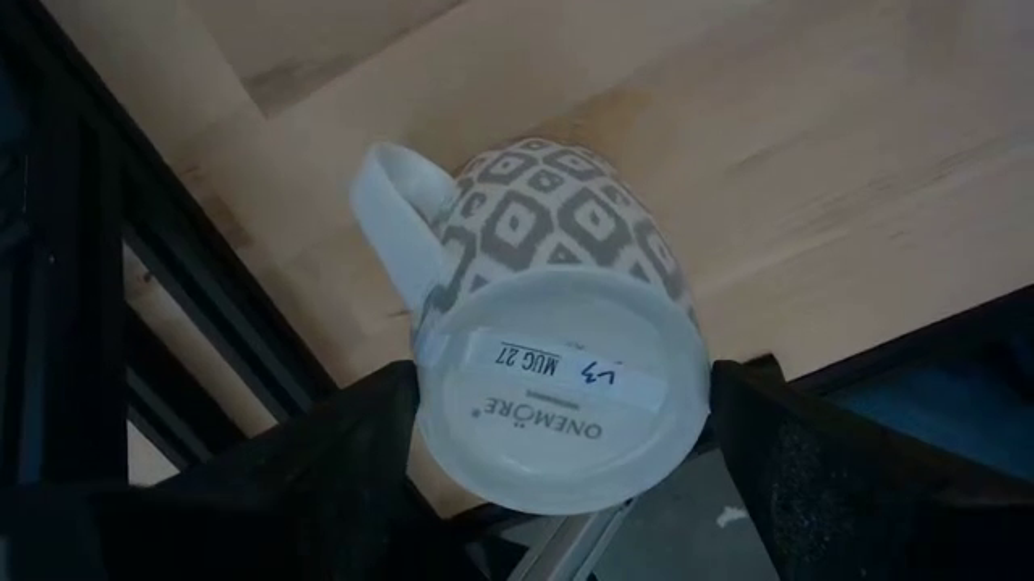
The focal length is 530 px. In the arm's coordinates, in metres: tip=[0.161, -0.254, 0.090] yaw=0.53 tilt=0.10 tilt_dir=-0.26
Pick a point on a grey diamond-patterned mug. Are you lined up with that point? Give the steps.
Grey diamond-patterned mug: pixel (556, 307)
Spot straight below the gripper: (569, 386)
Gap right in the picture: about -0.003 m
Gap up in the picture: about 0.019 m
Picture right, in the arm's axes = (cos(yaw), sin(yaw)) = (cos(0.53), sin(0.53)) = (0.863, 0.506)
Picture up, in the arm's axes = (-sin(yaw), cos(yaw)) = (-0.506, 0.863)
Move = gap right * picture right + gap up * picture up = -0.003 * (0.863, 0.506) + 0.019 * (-0.506, 0.863) = (-0.012, 0.015) m
New position = tip + move = (0.161, -0.254) + (-0.012, 0.015) = (0.149, -0.239) m
Distance to move = sqrt((-0.012)^2 + 0.015^2) = 0.019 m
Lined up (within 0.02 m)? 0.019 < 0.02, so yes
